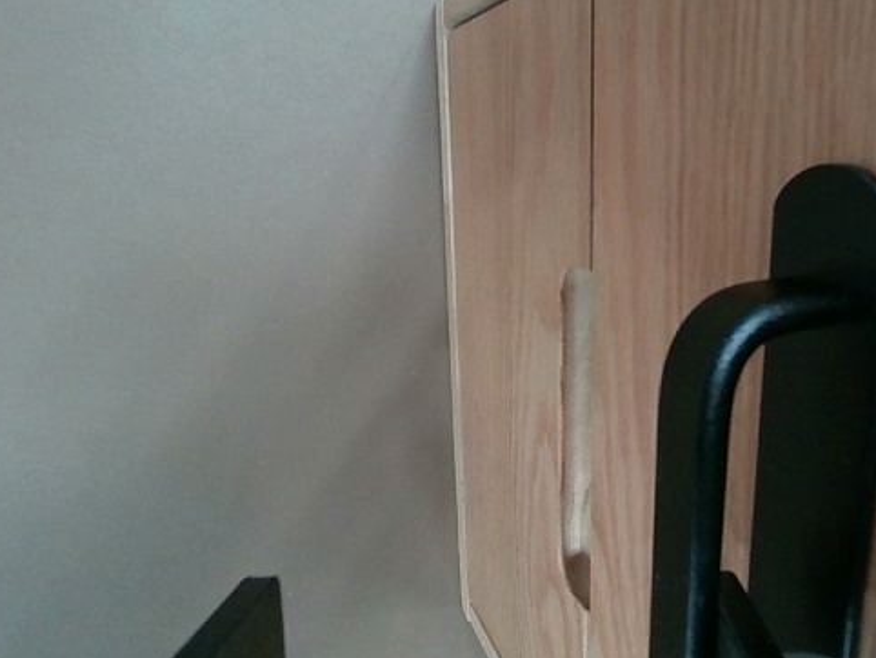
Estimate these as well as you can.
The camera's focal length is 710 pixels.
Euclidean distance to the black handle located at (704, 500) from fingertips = 0.06 metres
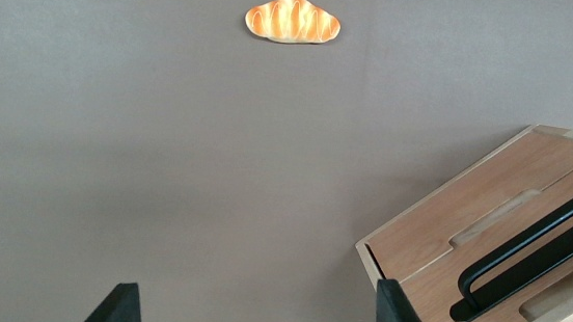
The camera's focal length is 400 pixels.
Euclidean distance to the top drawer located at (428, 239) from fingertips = 0.41 metres
